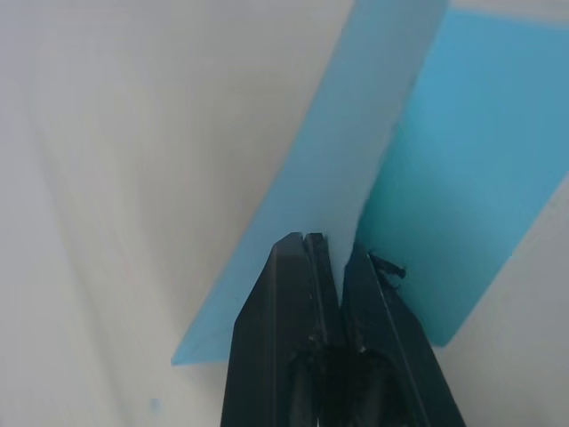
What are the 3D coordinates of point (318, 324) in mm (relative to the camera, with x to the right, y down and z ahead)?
(6, 19, 60)

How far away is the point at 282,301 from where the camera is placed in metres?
0.063

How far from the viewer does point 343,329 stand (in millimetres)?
60

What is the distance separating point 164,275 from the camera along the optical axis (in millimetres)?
156

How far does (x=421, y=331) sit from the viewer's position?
6.3 cm

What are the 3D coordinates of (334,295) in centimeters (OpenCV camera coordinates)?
(0.9, 1.5, 6.4)

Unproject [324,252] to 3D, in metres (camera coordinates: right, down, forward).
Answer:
(0.008, 0.008, 0.073)

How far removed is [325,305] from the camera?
0.063 meters

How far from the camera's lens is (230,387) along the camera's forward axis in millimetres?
57

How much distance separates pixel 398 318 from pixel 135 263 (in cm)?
13.6

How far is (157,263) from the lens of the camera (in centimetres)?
15.9

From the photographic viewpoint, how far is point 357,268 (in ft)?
0.227

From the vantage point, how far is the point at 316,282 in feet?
0.217
